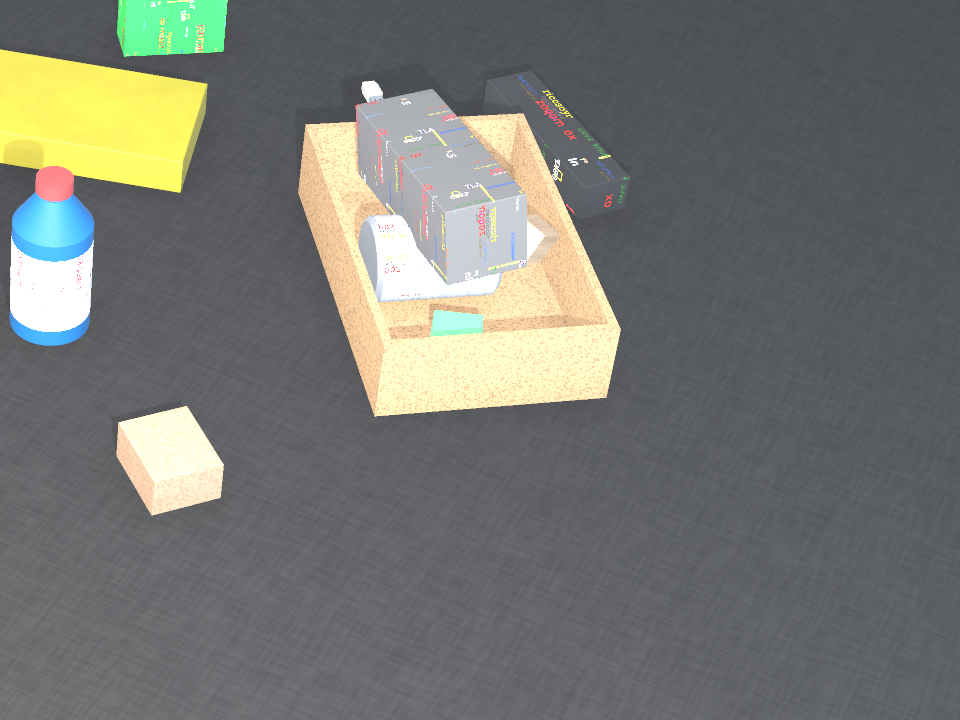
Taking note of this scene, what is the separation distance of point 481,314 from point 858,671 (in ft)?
1.566

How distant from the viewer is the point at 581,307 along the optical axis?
235.3cm

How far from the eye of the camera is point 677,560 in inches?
86.36

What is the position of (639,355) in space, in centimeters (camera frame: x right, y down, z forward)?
(13.6, -0.4, 237.9)

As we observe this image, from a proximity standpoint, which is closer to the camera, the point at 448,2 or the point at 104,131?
the point at 104,131

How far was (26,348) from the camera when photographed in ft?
7.496

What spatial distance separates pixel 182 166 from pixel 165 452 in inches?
14.90

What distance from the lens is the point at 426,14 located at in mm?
2734

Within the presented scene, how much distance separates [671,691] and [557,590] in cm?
12.7

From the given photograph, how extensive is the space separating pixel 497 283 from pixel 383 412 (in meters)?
0.172

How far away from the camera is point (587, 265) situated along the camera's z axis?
7.683 feet

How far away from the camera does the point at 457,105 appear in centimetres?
262.4

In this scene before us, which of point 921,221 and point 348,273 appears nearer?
point 348,273

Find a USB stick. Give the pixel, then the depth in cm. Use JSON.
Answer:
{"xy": [371, 91], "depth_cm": 260.5}

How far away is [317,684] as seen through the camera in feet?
6.709

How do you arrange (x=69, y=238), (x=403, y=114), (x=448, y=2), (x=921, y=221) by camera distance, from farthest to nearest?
(x=448, y=2) → (x=921, y=221) → (x=403, y=114) → (x=69, y=238)

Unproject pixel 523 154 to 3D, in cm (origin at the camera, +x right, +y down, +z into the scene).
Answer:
(3.9, -18.3, 248.0)

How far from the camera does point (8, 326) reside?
2303mm
